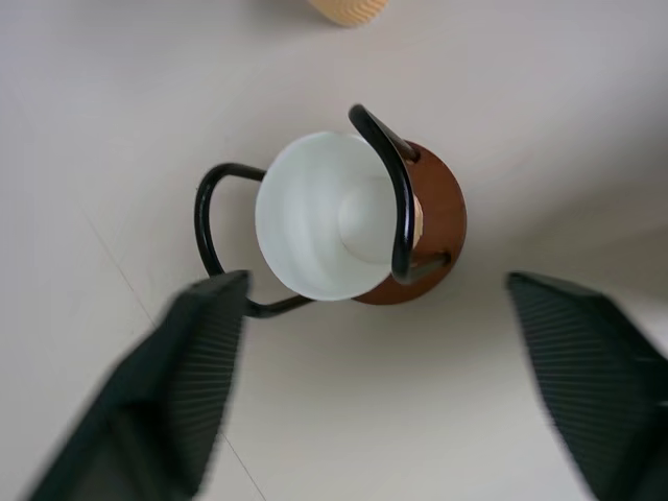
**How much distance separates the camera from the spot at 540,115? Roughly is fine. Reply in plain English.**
It's roughly 9 inches from the lens.

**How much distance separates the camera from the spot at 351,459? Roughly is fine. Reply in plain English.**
It's roughly 11 inches from the lens.

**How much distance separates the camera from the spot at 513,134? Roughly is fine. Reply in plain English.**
It's roughly 9 inches from the lens.

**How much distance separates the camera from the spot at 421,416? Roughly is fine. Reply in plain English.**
It's roughly 10 inches from the lens.

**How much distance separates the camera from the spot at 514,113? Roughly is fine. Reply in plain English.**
It's roughly 9 inches from the lens.

